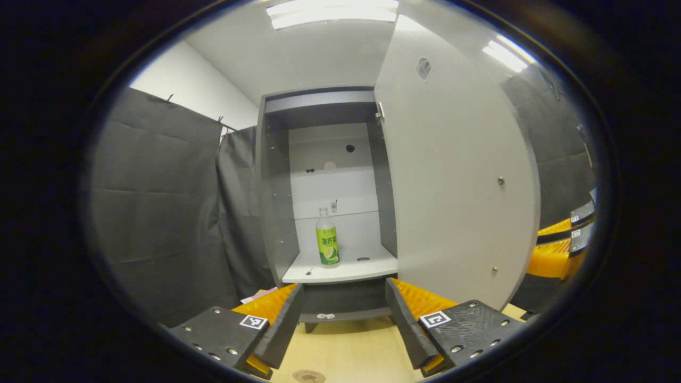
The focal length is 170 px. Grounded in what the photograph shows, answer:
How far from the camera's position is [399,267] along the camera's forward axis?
46.0 cm

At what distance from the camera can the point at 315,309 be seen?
537 millimetres

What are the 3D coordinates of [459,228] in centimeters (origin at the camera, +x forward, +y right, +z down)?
(21.0, 18.5, 6.0)

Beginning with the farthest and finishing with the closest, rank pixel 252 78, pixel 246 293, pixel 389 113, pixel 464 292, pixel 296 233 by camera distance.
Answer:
pixel 252 78 → pixel 246 293 → pixel 296 233 → pixel 389 113 → pixel 464 292

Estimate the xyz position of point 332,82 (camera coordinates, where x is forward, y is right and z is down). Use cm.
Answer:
(218.9, -11.0, -204.2)

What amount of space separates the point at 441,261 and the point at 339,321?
48.4 centimetres

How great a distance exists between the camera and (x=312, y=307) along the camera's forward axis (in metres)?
0.552

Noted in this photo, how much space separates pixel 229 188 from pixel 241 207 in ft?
0.660

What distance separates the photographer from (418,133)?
0.294 meters

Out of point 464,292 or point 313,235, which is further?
point 313,235

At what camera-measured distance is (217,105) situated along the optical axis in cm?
138.0

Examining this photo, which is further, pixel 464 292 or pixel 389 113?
pixel 389 113

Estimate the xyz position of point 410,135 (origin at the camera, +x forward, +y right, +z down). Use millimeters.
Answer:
(325, 154, -145)

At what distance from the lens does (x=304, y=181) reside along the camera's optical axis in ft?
2.522

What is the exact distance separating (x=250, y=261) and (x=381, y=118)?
1275 mm

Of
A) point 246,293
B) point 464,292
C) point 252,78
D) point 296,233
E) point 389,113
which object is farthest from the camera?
point 252,78

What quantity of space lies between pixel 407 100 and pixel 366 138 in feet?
1.589

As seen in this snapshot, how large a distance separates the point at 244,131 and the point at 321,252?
4.342 ft

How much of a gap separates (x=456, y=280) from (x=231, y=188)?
137.7cm

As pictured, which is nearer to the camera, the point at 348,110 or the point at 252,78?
the point at 348,110

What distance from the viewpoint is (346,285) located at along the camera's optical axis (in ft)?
2.340

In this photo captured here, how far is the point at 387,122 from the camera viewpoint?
430 mm

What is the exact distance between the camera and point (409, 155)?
34.9 centimetres
